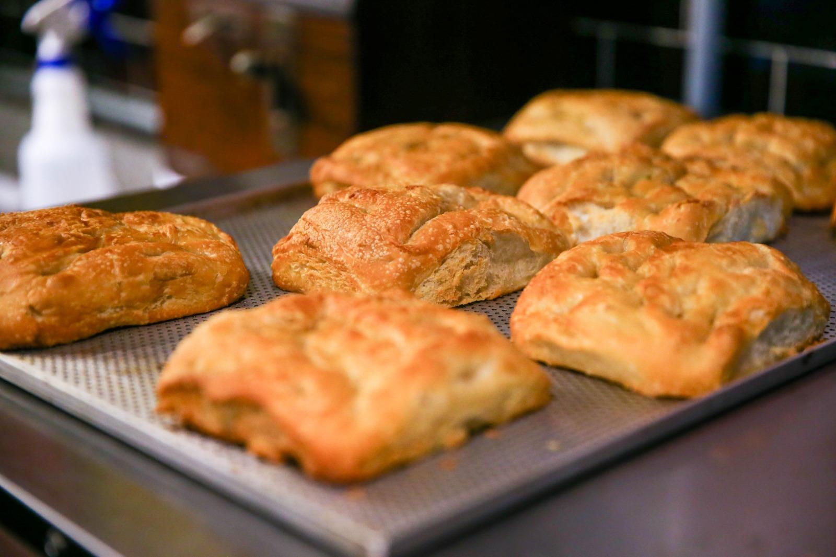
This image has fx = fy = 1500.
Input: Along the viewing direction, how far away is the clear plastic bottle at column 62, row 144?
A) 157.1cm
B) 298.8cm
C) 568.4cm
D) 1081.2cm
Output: A)
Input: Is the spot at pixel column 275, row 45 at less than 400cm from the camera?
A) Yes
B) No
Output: A)
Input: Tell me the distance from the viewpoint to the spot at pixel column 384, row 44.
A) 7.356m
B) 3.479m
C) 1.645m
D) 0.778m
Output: C)
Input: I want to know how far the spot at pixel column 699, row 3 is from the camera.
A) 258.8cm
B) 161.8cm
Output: B)
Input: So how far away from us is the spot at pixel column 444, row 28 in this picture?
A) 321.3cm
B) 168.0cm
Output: B)
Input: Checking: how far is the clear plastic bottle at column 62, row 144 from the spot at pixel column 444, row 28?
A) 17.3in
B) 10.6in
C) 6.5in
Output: A)
